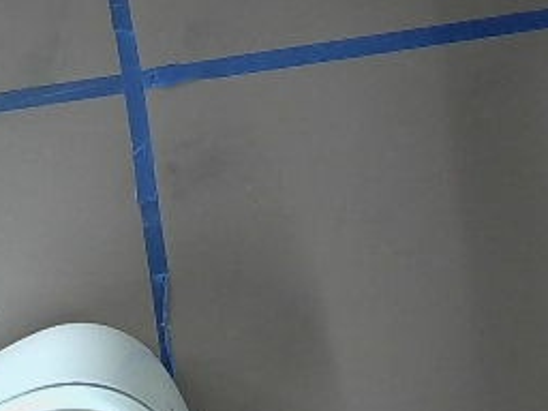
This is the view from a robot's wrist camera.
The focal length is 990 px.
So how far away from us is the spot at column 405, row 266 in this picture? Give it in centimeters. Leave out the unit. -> 52.9
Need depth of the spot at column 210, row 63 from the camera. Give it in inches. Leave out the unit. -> 19.6
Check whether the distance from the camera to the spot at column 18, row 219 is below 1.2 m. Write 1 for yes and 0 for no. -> 1
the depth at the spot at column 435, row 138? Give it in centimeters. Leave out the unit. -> 52.0
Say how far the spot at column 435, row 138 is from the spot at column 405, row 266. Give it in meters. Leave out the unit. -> 0.069
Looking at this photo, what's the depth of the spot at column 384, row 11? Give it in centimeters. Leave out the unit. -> 50.6
